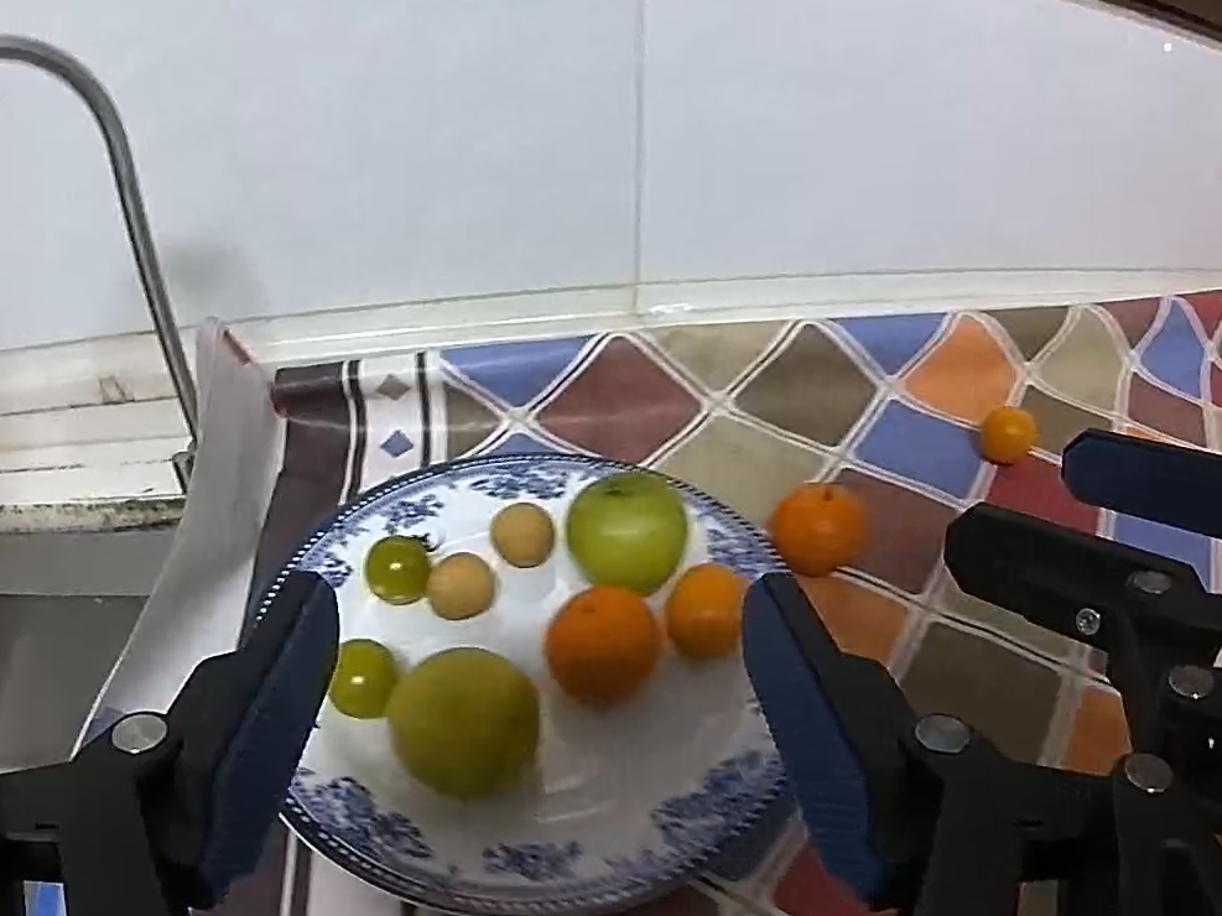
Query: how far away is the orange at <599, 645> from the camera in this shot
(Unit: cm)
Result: 24.6 cm
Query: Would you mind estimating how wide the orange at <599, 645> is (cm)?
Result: 4.1 cm
